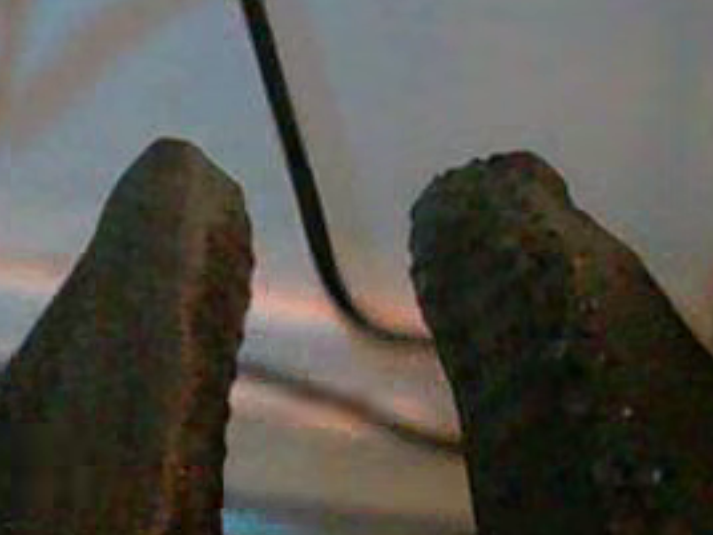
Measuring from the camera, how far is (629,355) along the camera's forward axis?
7.2 centimetres

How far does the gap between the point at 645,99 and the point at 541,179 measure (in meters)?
0.270

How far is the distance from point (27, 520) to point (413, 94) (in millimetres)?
299

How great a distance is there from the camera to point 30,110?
1.171 feet

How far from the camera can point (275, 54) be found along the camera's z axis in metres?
0.295

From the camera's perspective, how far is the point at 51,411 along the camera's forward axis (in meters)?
0.067

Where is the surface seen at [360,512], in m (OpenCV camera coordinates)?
(0.000, 0.072, 0.337)

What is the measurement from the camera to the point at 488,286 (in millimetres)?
86

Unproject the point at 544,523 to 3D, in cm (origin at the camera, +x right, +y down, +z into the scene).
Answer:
(1.2, 1.6, 7.3)

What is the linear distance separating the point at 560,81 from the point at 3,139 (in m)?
0.189

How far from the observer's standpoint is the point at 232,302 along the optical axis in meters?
0.085

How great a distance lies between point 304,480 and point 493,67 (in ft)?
0.471

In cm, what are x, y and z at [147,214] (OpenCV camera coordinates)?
(-1.7, -0.4, 8.7)

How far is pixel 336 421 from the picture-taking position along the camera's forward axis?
37.5 cm

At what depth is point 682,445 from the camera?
0.219ft

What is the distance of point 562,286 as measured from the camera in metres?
0.078

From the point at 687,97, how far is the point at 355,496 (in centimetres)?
16.4
